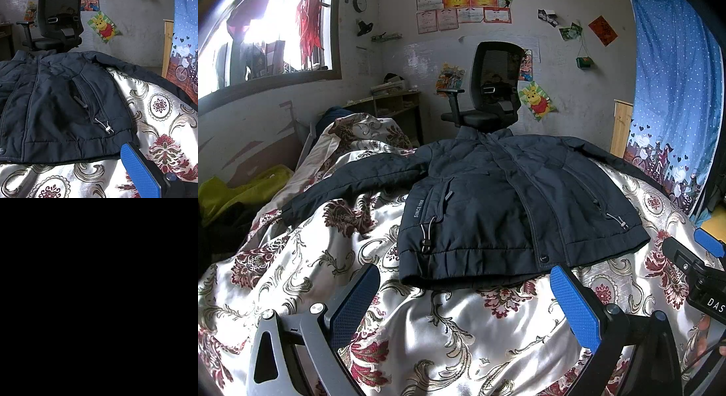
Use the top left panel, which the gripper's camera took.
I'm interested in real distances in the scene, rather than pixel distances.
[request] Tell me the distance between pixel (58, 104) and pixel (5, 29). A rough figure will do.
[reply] 177 centimetres
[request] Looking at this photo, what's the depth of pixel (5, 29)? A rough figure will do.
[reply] 153 centimetres
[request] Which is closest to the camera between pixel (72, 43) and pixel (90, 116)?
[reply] Pixel (90, 116)
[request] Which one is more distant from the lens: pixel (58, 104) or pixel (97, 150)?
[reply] Pixel (58, 104)
